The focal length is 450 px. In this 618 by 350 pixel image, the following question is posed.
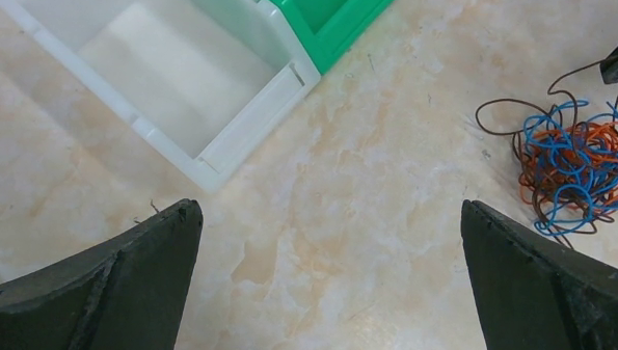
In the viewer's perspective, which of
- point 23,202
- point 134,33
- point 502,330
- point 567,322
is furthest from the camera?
point 134,33

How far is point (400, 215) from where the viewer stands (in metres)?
0.346

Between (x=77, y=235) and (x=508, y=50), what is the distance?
1.236 ft

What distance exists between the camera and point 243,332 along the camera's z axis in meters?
0.328

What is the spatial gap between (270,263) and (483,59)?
24.4 centimetres

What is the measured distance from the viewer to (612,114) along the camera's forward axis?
36.2cm

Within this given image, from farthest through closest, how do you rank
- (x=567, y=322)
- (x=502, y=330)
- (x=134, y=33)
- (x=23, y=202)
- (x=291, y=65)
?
1. (x=134, y=33)
2. (x=23, y=202)
3. (x=291, y=65)
4. (x=502, y=330)
5. (x=567, y=322)

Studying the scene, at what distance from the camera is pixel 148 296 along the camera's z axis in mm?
111

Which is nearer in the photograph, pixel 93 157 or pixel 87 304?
pixel 87 304

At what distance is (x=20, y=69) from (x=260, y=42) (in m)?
0.197

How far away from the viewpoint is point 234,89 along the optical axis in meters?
0.362

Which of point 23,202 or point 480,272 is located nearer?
point 480,272

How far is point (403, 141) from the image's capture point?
14.08 inches

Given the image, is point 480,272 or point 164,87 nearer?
point 480,272

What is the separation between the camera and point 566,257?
0.094 m

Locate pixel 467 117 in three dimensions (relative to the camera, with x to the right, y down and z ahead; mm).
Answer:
(131, -47, 362)

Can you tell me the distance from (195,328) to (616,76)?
35.0 cm

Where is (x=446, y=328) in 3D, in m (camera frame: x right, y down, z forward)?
(0.101, 0.113, 0.330)

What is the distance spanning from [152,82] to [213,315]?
186 millimetres

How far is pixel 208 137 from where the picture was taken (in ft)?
1.155

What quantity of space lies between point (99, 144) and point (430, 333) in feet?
0.946

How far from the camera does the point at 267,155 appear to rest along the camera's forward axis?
1.159ft

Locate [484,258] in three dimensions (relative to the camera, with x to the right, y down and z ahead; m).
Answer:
(0.049, 0.023, 0.125)
